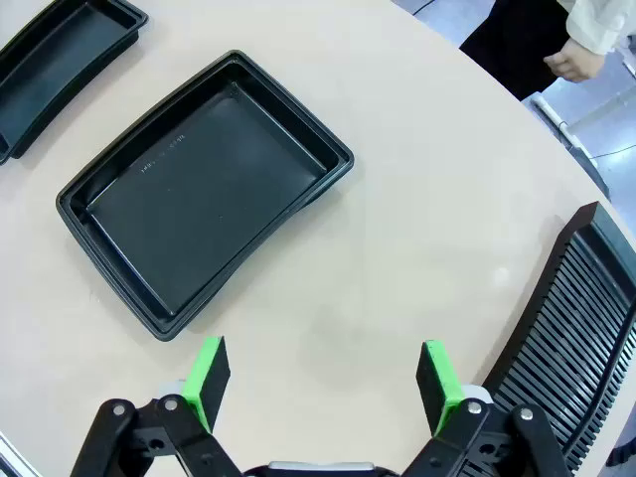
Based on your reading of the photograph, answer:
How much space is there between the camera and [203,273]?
0.829ft

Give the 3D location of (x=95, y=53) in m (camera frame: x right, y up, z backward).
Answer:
(-0.219, 0.192, -0.265)

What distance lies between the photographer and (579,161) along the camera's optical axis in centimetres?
93.3

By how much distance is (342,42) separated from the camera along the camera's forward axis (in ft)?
1.00

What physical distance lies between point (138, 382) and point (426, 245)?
254mm

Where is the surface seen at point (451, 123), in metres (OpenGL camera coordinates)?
(0.128, 0.118, -0.308)

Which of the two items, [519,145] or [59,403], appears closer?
[59,403]

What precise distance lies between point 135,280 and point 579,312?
0.39 metres

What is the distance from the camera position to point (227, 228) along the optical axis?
261 mm

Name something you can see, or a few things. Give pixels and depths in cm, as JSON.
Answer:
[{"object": "black slotted rack", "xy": [580, 318], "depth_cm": 27.6}]

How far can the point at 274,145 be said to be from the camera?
27.7 centimetres

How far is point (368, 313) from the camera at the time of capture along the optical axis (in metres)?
0.27

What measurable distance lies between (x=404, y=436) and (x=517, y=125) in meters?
0.33

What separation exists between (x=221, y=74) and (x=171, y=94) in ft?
0.15

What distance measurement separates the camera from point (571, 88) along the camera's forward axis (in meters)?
1.51

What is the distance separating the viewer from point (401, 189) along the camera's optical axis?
11.37 inches

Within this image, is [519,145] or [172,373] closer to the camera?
[172,373]

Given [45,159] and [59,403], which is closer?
[59,403]
